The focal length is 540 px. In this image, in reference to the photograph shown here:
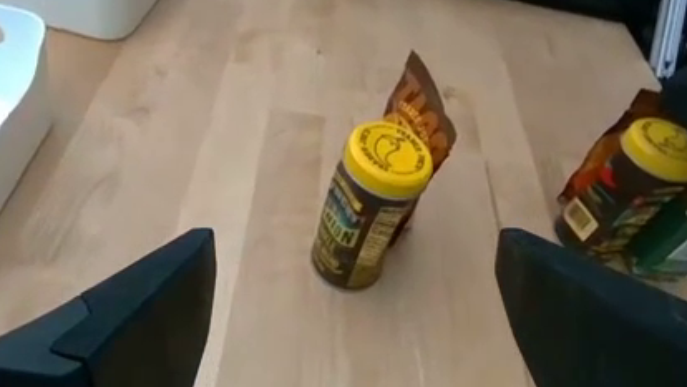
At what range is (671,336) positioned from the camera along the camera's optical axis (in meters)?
0.067

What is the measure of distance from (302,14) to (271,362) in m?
0.376

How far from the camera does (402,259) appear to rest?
383 mm

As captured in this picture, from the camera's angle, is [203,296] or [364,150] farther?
[364,150]

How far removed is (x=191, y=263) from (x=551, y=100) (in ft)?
1.744

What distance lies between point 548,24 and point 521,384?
47.2cm

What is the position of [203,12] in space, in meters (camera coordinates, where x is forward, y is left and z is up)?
(0.523, 0.141, 0.182)

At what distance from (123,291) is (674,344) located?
0.230ft

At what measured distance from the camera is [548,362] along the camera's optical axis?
0.092 m

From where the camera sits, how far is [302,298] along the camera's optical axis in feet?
1.139

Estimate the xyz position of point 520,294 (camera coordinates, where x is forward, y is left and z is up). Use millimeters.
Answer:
(99, -31, -18)

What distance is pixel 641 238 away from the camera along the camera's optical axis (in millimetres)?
404

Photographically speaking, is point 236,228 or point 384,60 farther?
point 384,60

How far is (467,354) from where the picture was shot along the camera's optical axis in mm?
348

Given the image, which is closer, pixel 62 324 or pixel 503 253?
pixel 62 324

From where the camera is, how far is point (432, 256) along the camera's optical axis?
39.2 centimetres

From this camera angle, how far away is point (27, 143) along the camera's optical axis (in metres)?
0.349

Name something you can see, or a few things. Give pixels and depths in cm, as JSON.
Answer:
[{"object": "packet", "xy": [425, 123], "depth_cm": 32.4}, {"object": "yellow-lidded jar", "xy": [375, 201], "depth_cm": 29.1}]
